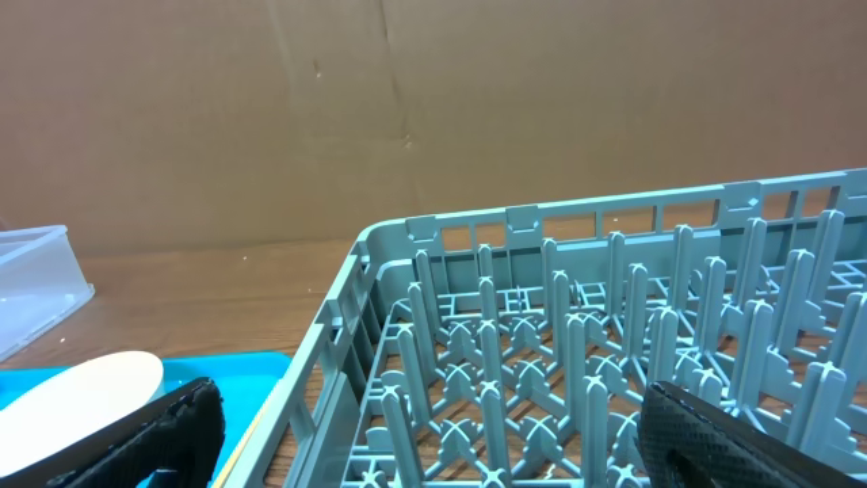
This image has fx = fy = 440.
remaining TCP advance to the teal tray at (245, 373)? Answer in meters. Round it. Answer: 0.25 meters.
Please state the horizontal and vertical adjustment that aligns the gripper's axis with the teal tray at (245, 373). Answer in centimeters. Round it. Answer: Left: 17 centimeters / down: 21 centimeters.
